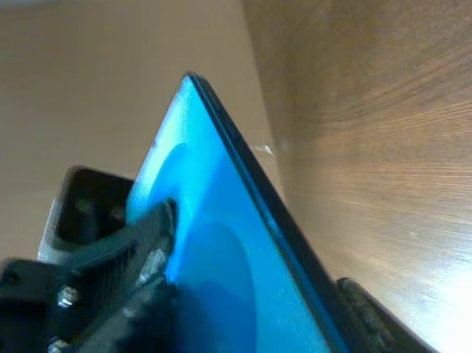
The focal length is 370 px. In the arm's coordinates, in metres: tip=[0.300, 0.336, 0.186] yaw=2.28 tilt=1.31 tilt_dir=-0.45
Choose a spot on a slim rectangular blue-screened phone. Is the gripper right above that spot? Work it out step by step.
Slim rectangular blue-screened phone: at (262, 309)
Where the gripper would land: right of the image
Offset right in the image ≈ 0.013 m (as if seen from straight overhead; perspective puts the point's pixel left of the landing spot)
Offset up in the image ≈ 0.023 m
Image right, in the arm's axes = (cos(yaw), sin(yaw)) = (cos(2.28), sin(2.28)) = (-0.651, 0.759)
Image up, in the arm's axes = (-sin(yaw), cos(yaw)) = (-0.759, -0.651)
Move = offset right × image right + offset up × image up = 0.013 × (-0.651, 0.759) + 0.023 × (-0.759, -0.651) = (-0.026, -0.005) m
Goal = tip + move = (0.300, 0.336) + (-0.026, -0.005) = (0.274, 0.331) m
Length of the move = √((-0.026)² + (-0.005)²) = 0.026 m
Lined up (within 0.02 m)? 0.026 ≥ 0.02, so no
